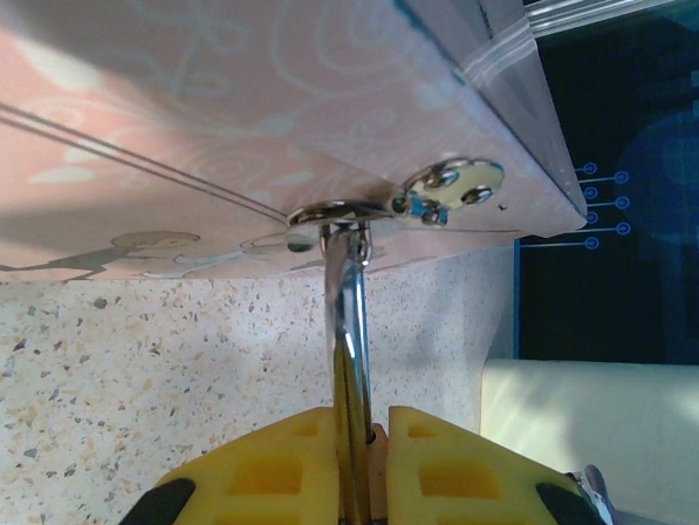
Q1. Is the camera closer to the surface at column 634, row 96 than to the surface at column 24, row 138? (yes/no)
A1. No

Q2. Of the two, the surface at column 444, row 414 and the surface at column 629, row 356, which one is farther back?
A2. The surface at column 629, row 356

Q3. How far apart are the surface at column 288, row 421 and the surface at column 444, row 414 in real space, point to point, in meters?
A3. 0.311 m

Q4. Of the surface at column 663, row 322 and the surface at column 349, row 340, which one is farther from the camera?
A4. The surface at column 663, row 322

Q5. Can you estimate how far the surface at column 24, row 138 is from the surface at column 629, row 356, in meters?
A5. 0.673 m

Q6. From this vantage point, how far off is the surface at column 288, row 421, in meters?
A6. 0.082 m

